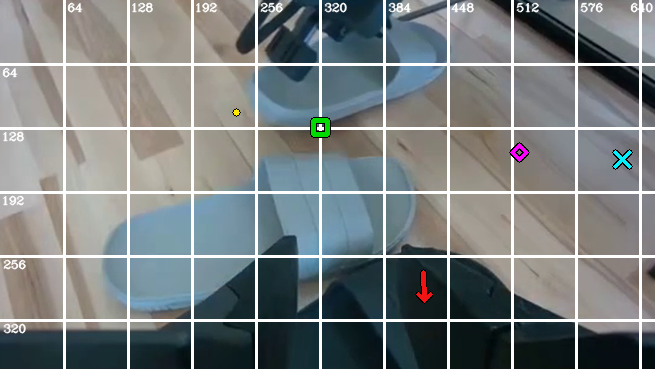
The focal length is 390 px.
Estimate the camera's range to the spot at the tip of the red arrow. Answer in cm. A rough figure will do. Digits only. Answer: 8
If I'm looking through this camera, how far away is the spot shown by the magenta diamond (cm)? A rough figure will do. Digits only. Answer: 42
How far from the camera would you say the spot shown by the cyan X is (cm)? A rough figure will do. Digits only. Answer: 42
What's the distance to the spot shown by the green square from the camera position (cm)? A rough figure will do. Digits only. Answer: 41
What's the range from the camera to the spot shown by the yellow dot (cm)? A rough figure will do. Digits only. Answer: 42
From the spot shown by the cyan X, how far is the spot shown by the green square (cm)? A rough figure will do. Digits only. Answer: 32
